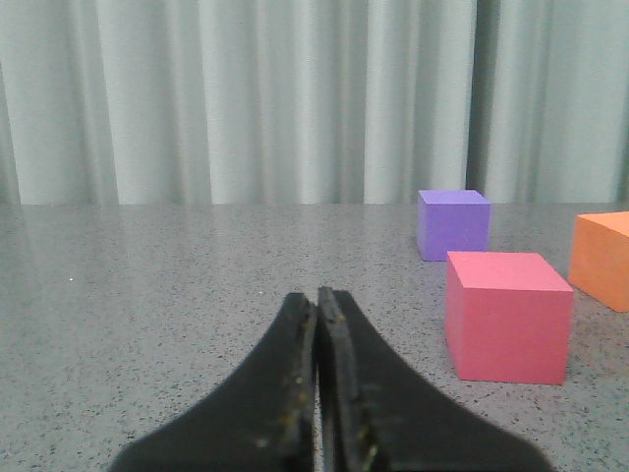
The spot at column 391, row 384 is 13.1 centimeters above the table.
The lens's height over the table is 17.7 centimeters.
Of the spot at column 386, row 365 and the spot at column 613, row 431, the spot at column 386, row 365 is higher.
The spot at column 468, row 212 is 5.1 centimeters above the table.
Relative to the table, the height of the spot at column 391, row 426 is 13.4 centimeters.
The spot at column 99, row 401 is 0.0 centimeters above the table.
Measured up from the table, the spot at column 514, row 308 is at 4.8 centimeters.
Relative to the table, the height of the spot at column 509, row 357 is 1.7 centimeters.
